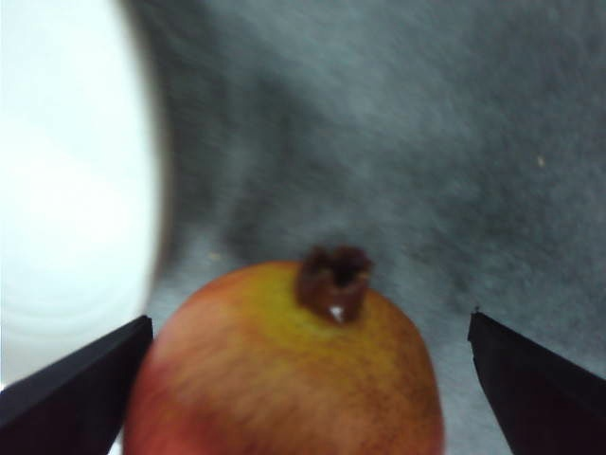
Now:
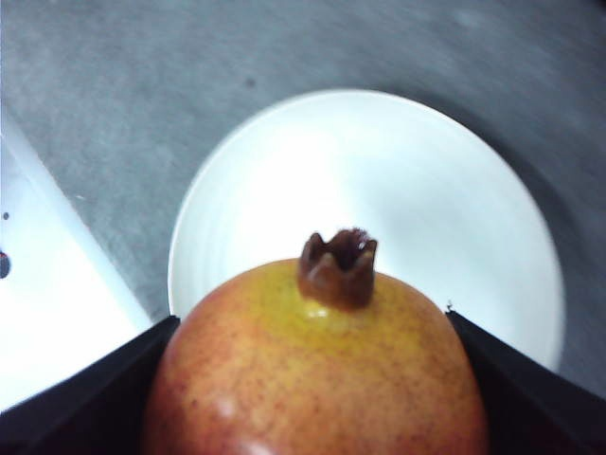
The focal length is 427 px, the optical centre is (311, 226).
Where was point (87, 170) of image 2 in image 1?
out of view
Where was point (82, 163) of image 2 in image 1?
out of view
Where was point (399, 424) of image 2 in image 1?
moved
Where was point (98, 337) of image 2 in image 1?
out of view
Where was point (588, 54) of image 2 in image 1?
out of view
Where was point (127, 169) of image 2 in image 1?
out of view
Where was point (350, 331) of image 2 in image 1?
moved
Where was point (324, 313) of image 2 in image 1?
moved
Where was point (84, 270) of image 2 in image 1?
out of view
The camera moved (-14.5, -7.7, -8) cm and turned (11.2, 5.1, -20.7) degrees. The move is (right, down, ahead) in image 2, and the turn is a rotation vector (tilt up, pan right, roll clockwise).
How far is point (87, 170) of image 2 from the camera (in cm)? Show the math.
Match in image 1: out of view, so can't triangulate
Depth by eye ≈ 29.5 cm
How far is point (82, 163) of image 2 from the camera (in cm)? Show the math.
Match in image 1: out of view, so can't triangulate
Depth by eye ≈ 29.6 cm
